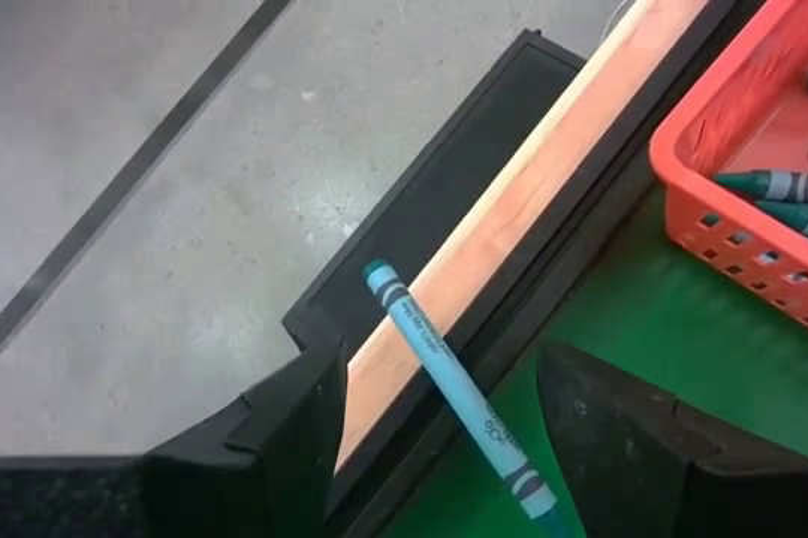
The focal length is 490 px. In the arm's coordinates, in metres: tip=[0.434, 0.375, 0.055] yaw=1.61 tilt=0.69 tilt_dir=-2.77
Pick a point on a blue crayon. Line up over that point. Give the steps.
Blue crayon: pixel (455, 395)
Going straight down, the gripper lands at: (460, 368)
Gap right in the picture: about -0.002 m
Gap up in the picture: about -0.007 m
Picture right, in the arm's axes = (cos(yaw), sin(yaw)) = (cos(1.61), sin(1.61)) = (-0.039, 0.999)
Picture up, in the arm's axes = (-sin(yaw), cos(yaw)) = (-0.999, -0.039)
Move = gap right * picture right + gap up * picture up = -0.002 * (-0.039, 0.999) + (-0.007) * (-0.999, -0.039) = (0.007, -0.002) m
New position = tip + move = (0.434, 0.375) + (0.007, -0.002) = (0.441, 0.373) m
Distance to move = sqrt(0.007^2 + (-0.002)^2) = 0.007 m
Lined up to begin with (within 0.02 m)? 0.007 < 0.02, so yes
